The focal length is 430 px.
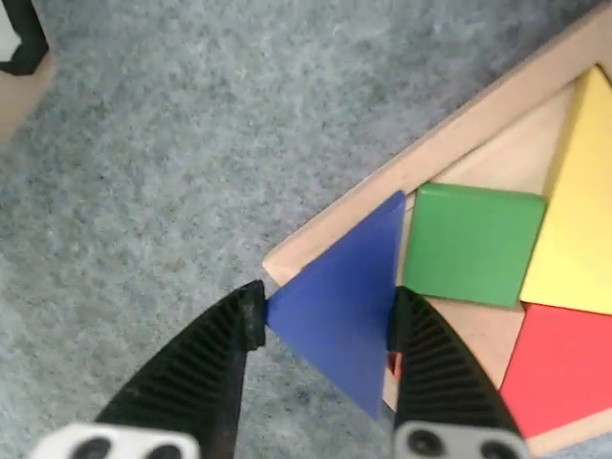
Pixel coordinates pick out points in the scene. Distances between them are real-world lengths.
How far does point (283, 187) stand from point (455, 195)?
0.056m

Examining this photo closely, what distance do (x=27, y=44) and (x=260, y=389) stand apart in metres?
0.154

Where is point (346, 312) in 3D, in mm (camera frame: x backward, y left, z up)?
(-123, -9, -24)

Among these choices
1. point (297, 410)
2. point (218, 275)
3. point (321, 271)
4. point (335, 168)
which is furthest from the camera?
point (297, 410)

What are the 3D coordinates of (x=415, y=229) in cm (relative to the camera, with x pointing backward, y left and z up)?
(-13.4, -3.1, 0.0)

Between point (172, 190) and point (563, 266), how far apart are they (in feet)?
0.429

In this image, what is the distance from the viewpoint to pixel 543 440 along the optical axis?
0.162 meters

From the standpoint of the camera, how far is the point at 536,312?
0.458 feet

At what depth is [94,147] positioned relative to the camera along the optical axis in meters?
0.152

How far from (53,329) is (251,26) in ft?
0.518

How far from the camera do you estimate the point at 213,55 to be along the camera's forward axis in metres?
0.132

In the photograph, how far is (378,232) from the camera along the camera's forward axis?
0.389 ft

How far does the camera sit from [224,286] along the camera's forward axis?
169mm

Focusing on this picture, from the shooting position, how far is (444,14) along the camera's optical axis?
11.7cm

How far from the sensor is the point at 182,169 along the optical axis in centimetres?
15.0

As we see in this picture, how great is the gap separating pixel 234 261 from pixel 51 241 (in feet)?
0.246

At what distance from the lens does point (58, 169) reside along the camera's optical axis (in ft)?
0.516

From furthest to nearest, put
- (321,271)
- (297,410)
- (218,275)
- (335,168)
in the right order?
(297,410)
(218,275)
(335,168)
(321,271)

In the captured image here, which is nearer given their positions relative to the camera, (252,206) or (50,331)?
(252,206)

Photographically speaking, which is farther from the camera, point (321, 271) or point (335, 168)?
point (335, 168)

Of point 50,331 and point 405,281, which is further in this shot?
point 50,331

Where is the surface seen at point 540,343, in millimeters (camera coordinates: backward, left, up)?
(-144, -75, -38)

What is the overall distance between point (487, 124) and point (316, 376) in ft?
0.387
